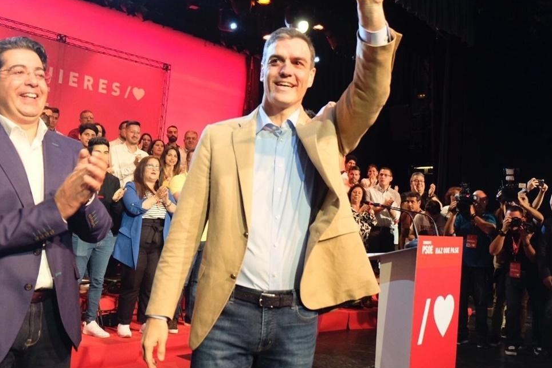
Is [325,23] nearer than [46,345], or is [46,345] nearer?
[46,345]

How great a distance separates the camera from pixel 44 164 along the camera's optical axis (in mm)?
1701

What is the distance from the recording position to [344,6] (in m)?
8.66

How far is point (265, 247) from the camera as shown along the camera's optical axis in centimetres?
160

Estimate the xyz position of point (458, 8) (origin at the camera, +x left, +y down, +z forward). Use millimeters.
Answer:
(-3031, -2914, 8853)

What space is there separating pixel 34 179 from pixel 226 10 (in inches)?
361

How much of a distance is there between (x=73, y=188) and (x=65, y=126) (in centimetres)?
772

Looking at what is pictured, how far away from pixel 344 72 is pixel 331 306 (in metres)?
11.5

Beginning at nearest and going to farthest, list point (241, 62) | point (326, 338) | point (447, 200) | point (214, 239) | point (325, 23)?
point (214, 239)
point (326, 338)
point (447, 200)
point (325, 23)
point (241, 62)

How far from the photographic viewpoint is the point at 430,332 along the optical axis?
252 centimetres

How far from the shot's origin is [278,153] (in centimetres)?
168

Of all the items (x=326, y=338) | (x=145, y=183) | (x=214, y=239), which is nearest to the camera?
(x=214, y=239)

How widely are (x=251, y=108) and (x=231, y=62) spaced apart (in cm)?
110

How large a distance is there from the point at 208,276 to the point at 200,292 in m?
0.05

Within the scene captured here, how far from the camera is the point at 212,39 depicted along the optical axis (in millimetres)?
11147

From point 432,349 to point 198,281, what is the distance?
4.64 feet

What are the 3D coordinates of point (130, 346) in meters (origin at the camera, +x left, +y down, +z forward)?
(1.21, 1.35, 4.46)

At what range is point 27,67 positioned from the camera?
1.66 m

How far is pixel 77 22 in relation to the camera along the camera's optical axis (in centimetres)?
902

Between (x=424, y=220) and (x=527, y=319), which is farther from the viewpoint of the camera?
(x=527, y=319)

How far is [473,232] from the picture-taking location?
6.19 metres

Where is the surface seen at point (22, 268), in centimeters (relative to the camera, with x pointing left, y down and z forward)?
(74, 25, 155)
